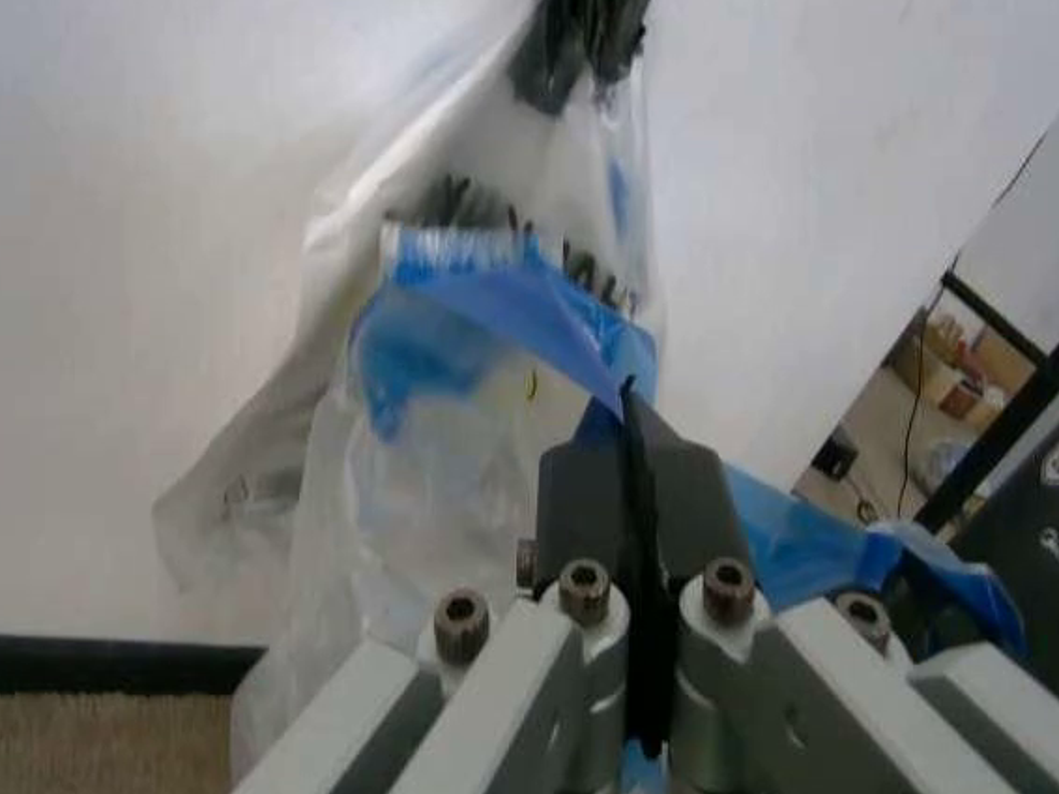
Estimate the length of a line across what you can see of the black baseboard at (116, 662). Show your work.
True span ≈ 4.2 cm
Endpoints: (116, 641), (116, 691)
Span in the image = 691 - 641 = 50 px
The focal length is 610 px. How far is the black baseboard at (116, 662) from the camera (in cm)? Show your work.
Depth = focal length × true span / span in the image = 610 × 4.2 / 50 = 51.2 cm
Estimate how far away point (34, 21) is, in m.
0.305
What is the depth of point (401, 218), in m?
0.363
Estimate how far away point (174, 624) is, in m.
0.533
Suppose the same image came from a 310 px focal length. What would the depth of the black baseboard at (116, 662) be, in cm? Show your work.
Depth = focal length × true span / span in the image = 310 × 4.2 / 50 = 26.0 cm
